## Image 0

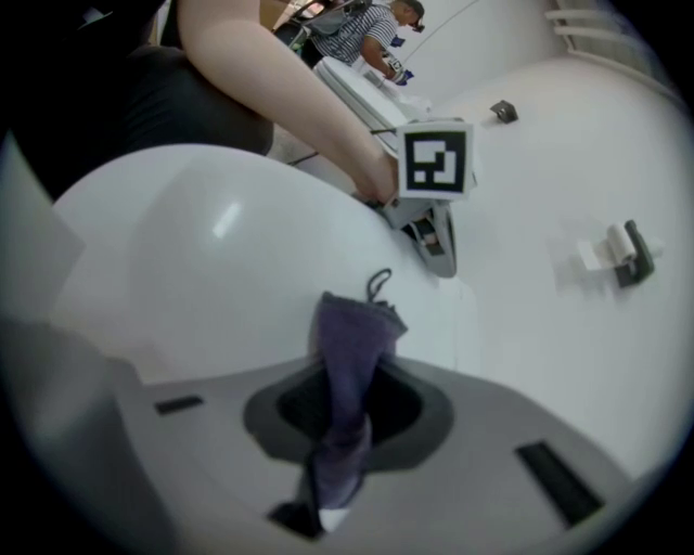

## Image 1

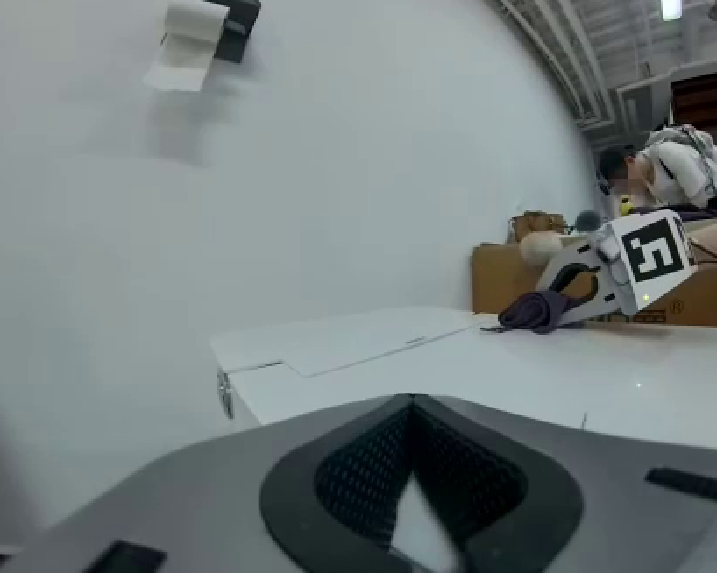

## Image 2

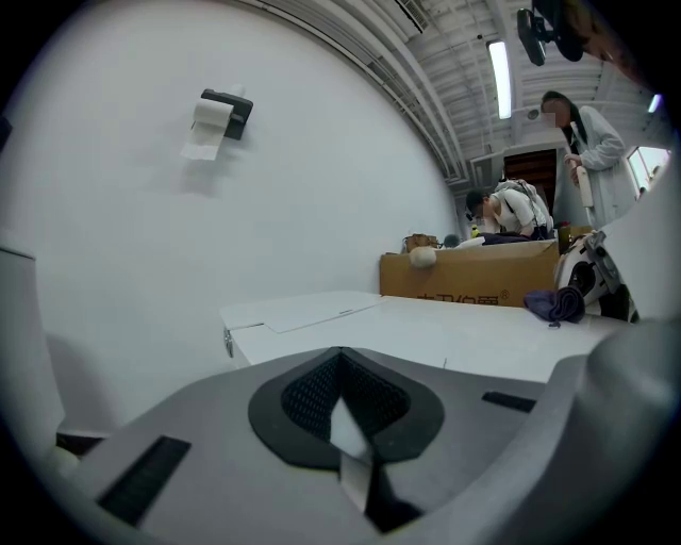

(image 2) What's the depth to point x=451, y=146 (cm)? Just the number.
207.5
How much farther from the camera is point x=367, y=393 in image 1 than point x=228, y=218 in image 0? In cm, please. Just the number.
7.6
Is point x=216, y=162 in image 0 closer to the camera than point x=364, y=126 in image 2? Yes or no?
Yes
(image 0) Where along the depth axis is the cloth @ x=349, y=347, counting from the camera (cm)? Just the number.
9.3
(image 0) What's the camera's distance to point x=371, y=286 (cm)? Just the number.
14.7
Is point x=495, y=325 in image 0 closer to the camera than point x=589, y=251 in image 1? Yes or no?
No
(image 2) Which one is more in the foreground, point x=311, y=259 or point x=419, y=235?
point x=311, y=259
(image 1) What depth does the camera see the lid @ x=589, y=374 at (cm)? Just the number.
13.9
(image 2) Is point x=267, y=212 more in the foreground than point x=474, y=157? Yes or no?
Yes
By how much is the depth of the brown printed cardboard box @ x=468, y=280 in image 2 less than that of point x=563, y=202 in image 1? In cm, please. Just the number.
81.5
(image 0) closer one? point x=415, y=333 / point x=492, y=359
point x=415, y=333
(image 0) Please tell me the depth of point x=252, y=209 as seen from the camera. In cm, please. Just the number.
9.4
